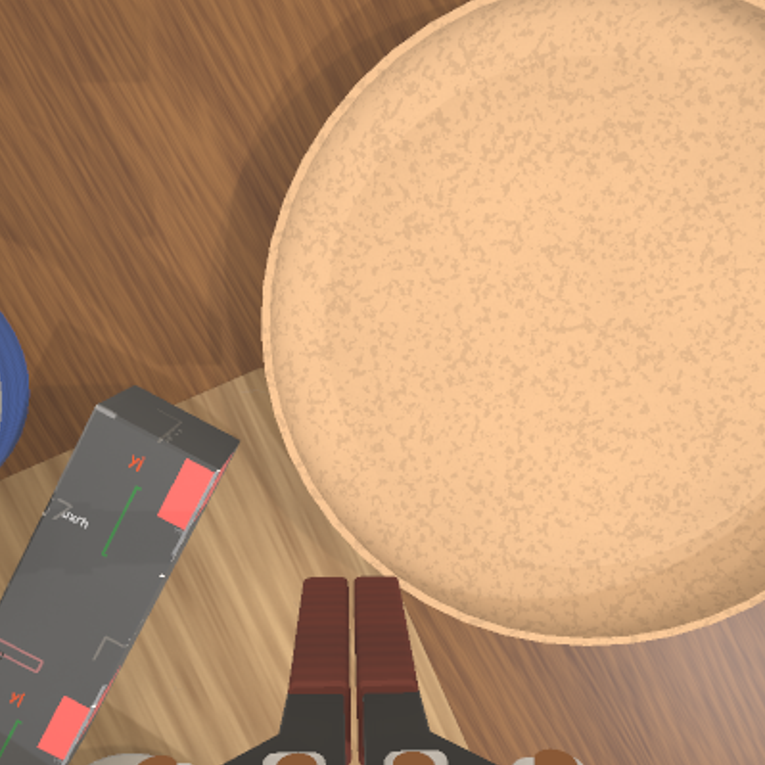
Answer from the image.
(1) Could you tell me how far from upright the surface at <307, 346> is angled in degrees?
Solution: 61
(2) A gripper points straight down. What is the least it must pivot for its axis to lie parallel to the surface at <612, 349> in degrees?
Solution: 90
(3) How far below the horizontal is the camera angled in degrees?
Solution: 81
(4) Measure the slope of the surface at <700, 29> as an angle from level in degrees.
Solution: 39
